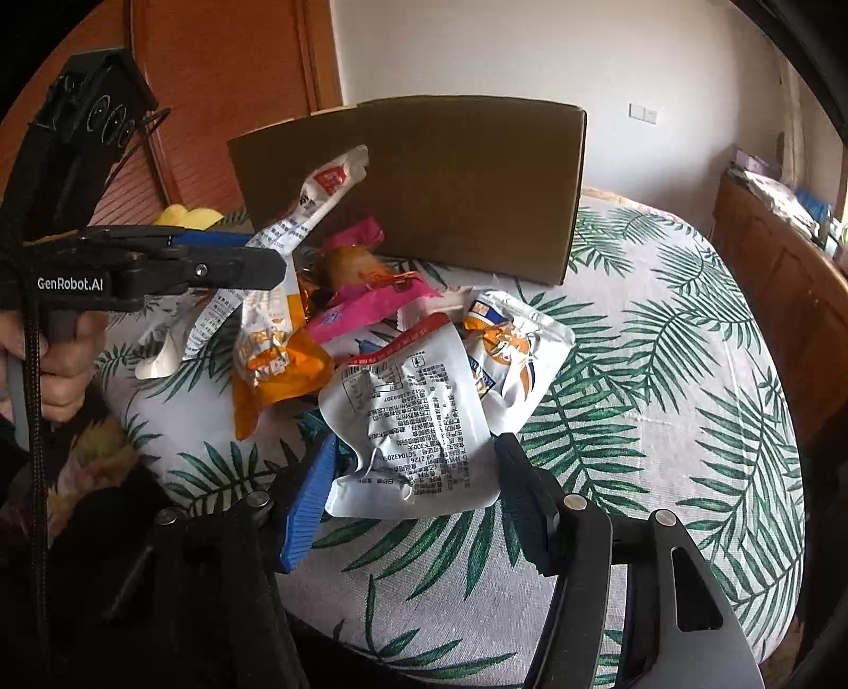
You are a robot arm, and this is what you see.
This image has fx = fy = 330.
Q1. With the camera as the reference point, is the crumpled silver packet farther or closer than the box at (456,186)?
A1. closer

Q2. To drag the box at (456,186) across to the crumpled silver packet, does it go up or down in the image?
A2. down

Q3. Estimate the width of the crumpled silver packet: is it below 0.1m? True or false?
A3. true

